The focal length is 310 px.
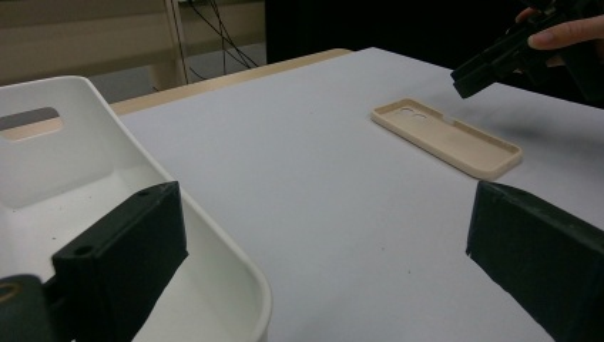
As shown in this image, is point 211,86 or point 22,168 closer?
point 22,168

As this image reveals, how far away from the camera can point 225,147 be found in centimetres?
34.5

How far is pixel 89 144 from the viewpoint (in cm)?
27.8

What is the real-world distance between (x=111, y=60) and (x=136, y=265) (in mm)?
1667

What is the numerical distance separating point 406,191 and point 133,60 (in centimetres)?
158.0

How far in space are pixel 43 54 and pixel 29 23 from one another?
11.7 centimetres

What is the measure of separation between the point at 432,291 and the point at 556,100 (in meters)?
0.451

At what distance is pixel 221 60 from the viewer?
1.973 metres

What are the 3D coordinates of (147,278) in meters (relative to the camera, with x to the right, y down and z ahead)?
(-0.037, 0.026, 0.074)

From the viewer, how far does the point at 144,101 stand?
0.481 m

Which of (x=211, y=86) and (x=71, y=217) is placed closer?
(x=71, y=217)

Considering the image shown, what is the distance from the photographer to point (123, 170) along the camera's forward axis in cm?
28.8

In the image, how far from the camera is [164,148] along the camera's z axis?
338 mm

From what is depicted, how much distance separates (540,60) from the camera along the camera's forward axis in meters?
0.311

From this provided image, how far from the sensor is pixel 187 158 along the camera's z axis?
0.323 m

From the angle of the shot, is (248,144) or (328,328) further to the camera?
(248,144)

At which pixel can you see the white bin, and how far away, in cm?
(80, 205), 26.6 cm

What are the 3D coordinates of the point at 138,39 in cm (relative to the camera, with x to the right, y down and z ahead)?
(-76.0, -61.6, 143.7)
